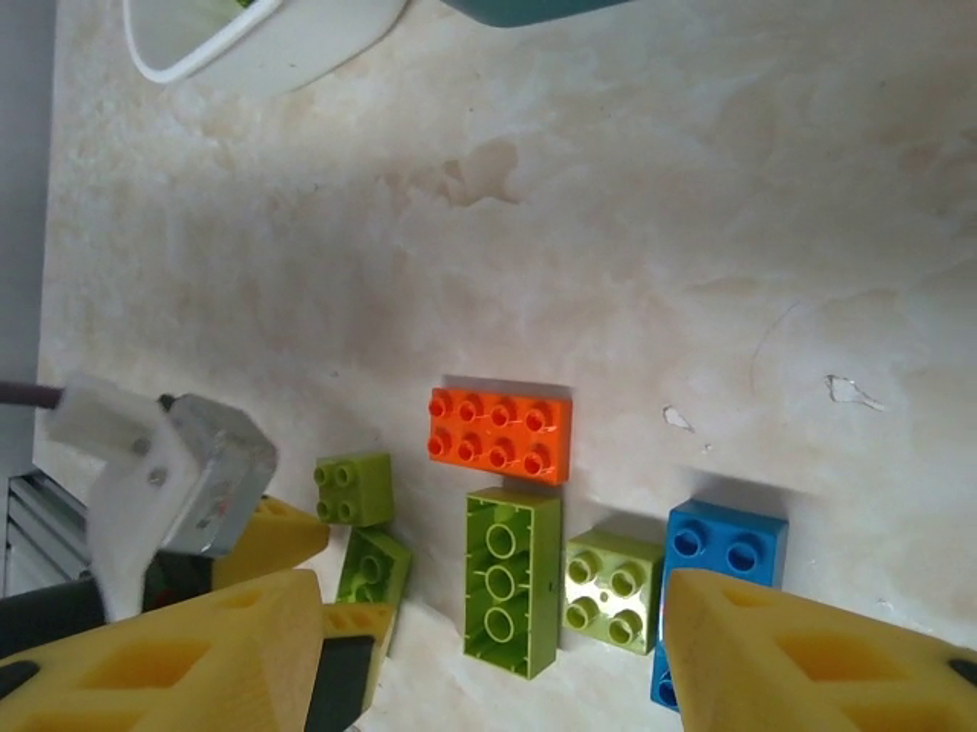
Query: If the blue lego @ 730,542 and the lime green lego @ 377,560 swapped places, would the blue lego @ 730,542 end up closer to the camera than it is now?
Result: no
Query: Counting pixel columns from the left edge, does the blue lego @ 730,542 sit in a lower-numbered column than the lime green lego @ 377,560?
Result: no
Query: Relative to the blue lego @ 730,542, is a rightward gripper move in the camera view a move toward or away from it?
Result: toward
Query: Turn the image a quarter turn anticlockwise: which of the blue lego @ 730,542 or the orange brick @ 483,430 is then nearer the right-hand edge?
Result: the blue lego
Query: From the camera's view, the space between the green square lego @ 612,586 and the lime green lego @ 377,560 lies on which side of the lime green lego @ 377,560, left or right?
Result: right
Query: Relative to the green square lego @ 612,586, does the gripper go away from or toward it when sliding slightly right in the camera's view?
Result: toward
